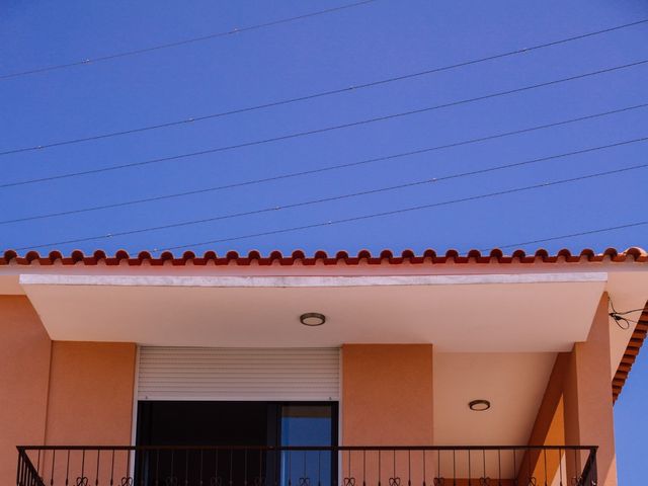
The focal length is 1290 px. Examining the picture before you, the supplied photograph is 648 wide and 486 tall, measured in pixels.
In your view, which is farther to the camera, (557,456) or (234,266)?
(557,456)

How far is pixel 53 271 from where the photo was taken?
13.0 meters

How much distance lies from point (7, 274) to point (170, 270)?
1715 millimetres

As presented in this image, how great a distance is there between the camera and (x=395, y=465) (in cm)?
1338

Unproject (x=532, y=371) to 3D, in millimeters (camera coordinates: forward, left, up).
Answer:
(14938, -2403, -1479)

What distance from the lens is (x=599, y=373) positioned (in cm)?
1353

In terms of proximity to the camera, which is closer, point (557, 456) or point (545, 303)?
point (545, 303)

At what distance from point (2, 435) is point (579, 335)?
6.12 metres

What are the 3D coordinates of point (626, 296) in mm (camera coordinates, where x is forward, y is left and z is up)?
(13461, -3145, -553)

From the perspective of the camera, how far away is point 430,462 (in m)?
13.6

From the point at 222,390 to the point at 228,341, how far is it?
21.5 inches

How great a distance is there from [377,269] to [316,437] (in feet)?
7.22

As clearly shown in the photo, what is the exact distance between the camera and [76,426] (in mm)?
13648

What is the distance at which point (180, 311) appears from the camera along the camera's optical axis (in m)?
13.0

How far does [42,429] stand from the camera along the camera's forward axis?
1354 cm

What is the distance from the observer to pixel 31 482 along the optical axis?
41.9ft

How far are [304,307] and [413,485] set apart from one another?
2226mm

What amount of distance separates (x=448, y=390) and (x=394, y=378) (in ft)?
5.91

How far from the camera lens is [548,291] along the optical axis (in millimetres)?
12367

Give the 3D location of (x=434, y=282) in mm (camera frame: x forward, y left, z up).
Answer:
(12242, -1049, -379)
